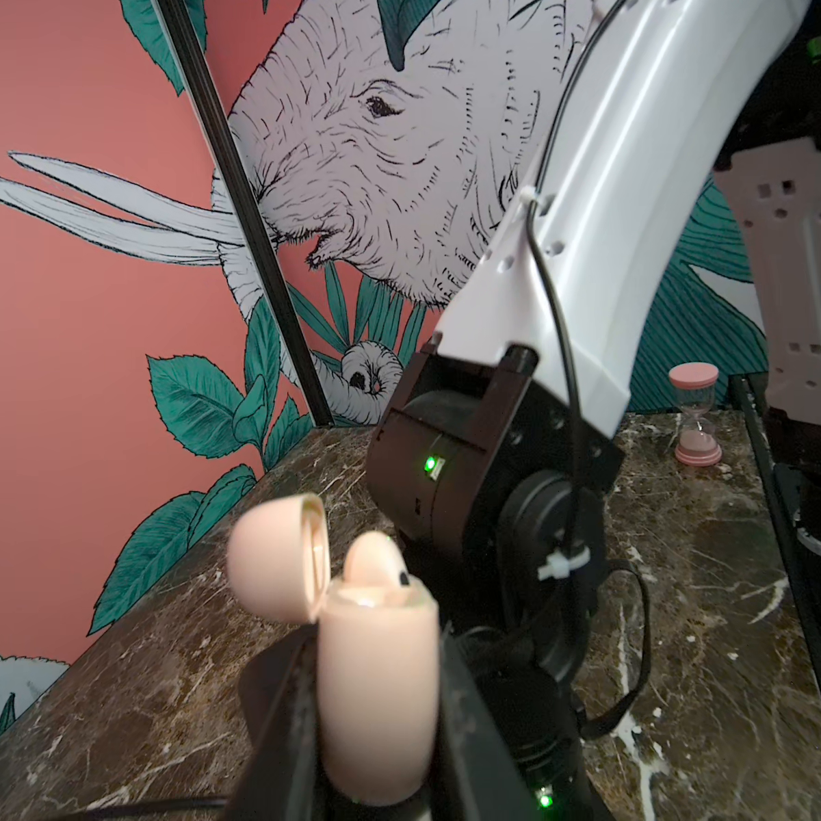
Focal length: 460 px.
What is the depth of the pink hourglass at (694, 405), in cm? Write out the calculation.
Real size ≈ 11.1 cm
Endpoints: (693, 362), (697, 465)
Apparent size = √((697 − 693)² + (465 − 362)²) = 103 px
Depth = focal length × real size ÷ apparent size = 460 × 11.1 ÷ 103 = 49.6 cm
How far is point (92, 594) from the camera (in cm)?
63.0
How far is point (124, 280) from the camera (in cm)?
70.2
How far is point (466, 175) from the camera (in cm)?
68.4
